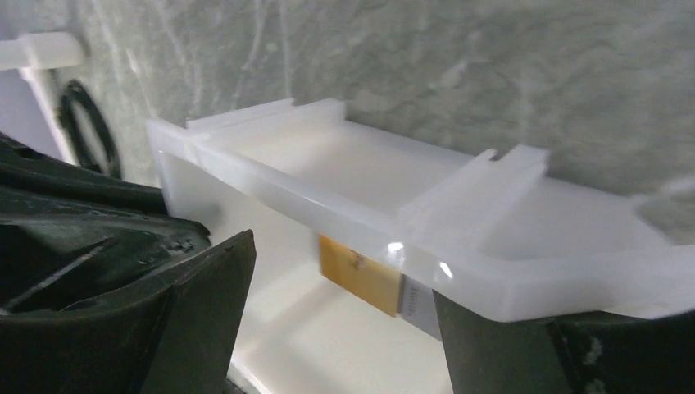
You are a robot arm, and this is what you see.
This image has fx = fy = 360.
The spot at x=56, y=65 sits 373mm from the camera.
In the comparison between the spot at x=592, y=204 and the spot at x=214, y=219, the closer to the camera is the spot at x=592, y=204.
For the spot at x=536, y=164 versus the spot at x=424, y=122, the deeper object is the spot at x=424, y=122.
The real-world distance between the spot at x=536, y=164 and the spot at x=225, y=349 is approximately 119mm.
